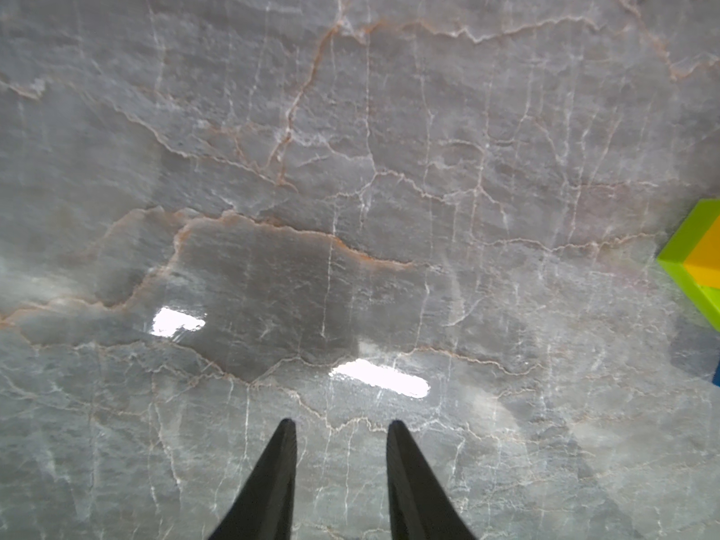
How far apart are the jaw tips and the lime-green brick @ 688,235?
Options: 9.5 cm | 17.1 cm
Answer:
17.1 cm
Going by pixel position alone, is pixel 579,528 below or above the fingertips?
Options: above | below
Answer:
below
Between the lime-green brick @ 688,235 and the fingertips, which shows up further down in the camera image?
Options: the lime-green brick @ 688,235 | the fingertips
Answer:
the fingertips
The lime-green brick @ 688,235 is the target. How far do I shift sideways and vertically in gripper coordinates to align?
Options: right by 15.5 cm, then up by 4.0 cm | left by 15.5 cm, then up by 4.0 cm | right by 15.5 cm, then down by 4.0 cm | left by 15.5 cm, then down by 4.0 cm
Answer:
right by 15.5 cm, then up by 4.0 cm
